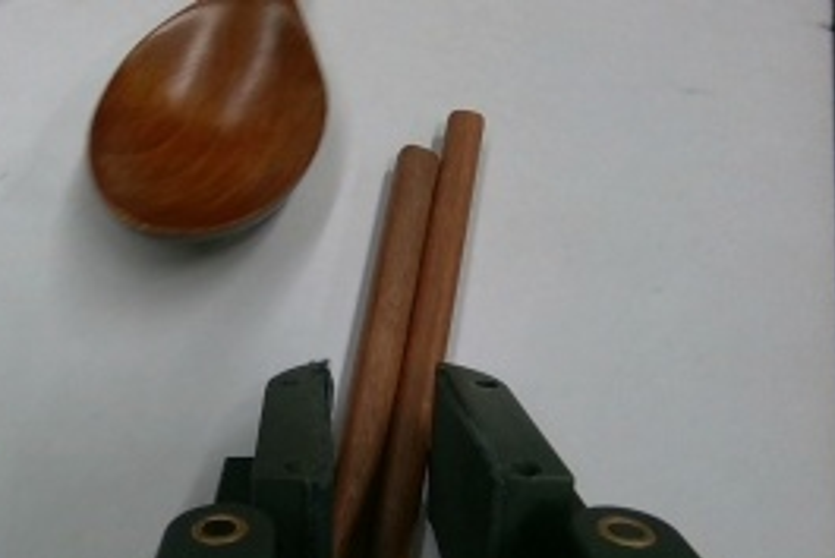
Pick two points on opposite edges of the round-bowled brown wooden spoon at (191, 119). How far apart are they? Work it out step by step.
Real span ≈ 4.2 cm
Edge pixels: (92, 119), (322, 119)
Span in pixels = 322 − 92 = 230 px
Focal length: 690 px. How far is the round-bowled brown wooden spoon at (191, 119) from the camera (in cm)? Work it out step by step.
Distance from the camera = focal length × real span / span in pixels = 690 × 4.2 / 230 = 12.6 cm
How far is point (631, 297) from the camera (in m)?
0.13
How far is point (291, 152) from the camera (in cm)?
12.4
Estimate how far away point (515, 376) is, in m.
0.12
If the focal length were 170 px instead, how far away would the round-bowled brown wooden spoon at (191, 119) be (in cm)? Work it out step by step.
Distance from the camera = focal length × real span / span in pixels = 170 × 4.2 / 230 = 3.1 cm
